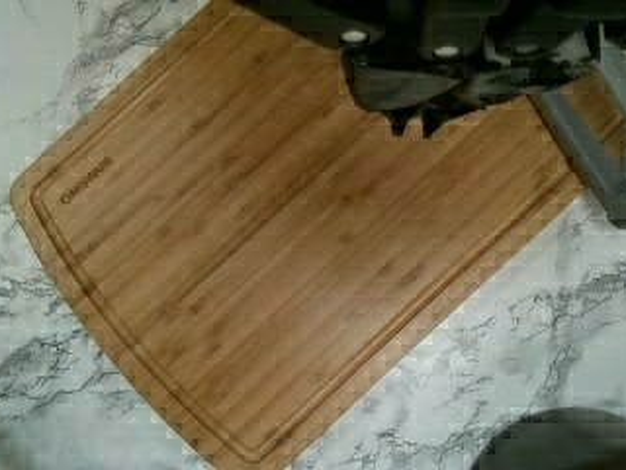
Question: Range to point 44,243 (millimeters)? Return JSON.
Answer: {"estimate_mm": 460}

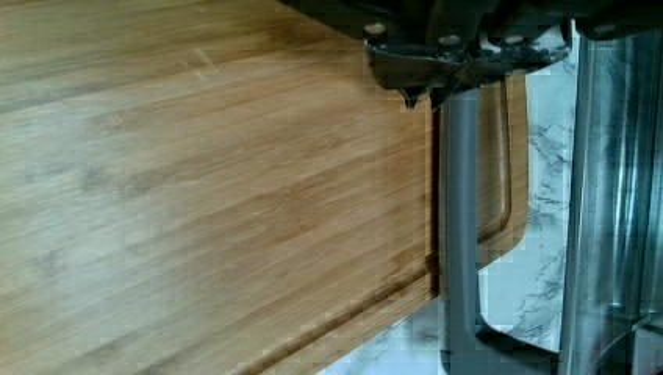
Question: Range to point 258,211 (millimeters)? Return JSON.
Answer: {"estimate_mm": 188}

